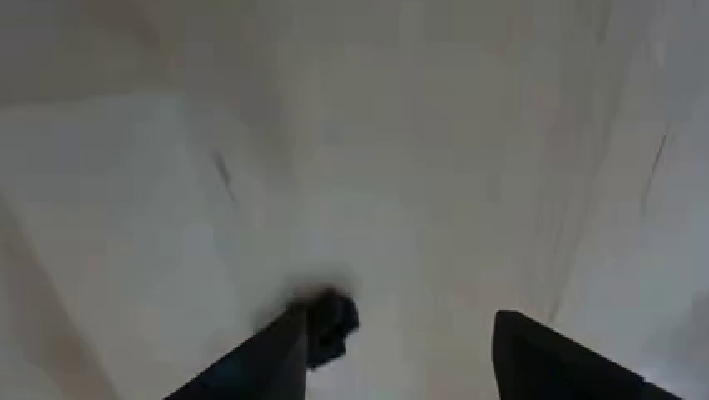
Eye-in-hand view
Say the depth of point column 638, row 297. Answer in cm. Answer: 16.3cm
Which one's nearer, point column 438, row 359 or the black trinket at pixel column 333, row 322? Answer: the black trinket at pixel column 333, row 322
Estimate how far from the lens point column 59, row 15 is. Answer in cm. Answer: 9.3cm
